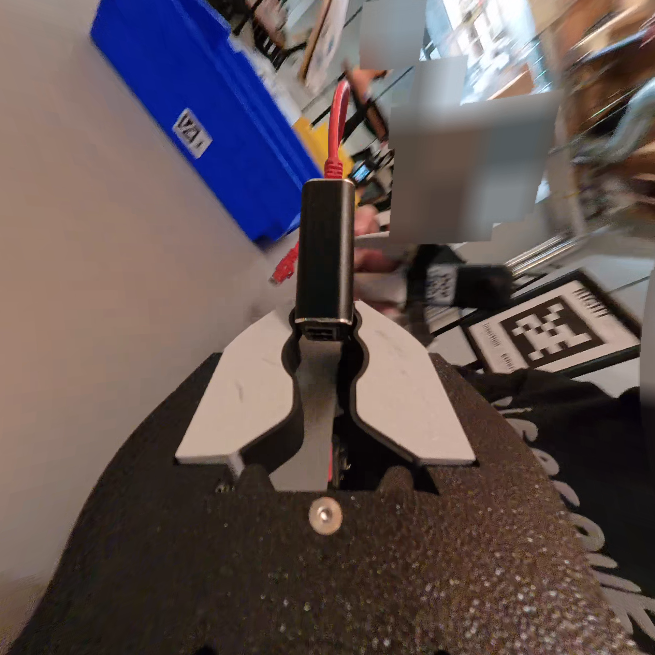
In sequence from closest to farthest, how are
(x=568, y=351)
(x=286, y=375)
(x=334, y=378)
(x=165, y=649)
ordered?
(x=165, y=649)
(x=286, y=375)
(x=334, y=378)
(x=568, y=351)

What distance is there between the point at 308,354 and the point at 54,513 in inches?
10.55

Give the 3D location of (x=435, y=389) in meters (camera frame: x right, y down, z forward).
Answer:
(0.031, 0.018, 0.079)

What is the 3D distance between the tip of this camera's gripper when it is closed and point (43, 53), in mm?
346

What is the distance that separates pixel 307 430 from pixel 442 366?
23.2 cm

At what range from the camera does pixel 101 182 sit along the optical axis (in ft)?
0.734

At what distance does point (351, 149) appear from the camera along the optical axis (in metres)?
4.810

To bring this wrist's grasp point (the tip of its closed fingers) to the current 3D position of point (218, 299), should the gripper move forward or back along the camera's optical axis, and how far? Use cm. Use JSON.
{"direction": "forward", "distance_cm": 12.9}

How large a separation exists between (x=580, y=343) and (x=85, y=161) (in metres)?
0.869

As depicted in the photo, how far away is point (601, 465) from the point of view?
0.990 feet

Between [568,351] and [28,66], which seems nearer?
[28,66]

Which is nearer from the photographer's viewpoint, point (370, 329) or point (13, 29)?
point (370, 329)

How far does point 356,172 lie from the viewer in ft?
3.502

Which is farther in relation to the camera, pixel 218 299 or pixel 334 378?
pixel 334 378

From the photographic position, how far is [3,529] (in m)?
0.109

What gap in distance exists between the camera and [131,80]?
309 millimetres

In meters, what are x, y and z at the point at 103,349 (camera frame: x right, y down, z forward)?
(-0.137, 0.014, 0.168)

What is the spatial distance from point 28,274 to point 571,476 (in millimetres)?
500

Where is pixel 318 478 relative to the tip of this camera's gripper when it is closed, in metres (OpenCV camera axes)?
(-0.008, 0.159, 0.127)

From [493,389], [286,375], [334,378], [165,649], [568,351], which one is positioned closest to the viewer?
[165,649]

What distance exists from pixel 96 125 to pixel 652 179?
3844 mm

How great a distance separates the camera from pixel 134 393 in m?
0.170

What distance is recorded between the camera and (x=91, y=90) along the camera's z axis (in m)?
0.264

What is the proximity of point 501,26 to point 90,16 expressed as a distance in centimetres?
438.6

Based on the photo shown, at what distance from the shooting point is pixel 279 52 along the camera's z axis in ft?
12.436

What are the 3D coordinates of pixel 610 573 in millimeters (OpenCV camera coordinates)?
(248, 215, 240)

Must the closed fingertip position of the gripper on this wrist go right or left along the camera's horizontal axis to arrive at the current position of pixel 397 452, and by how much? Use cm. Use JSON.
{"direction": "right", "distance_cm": 1.7}
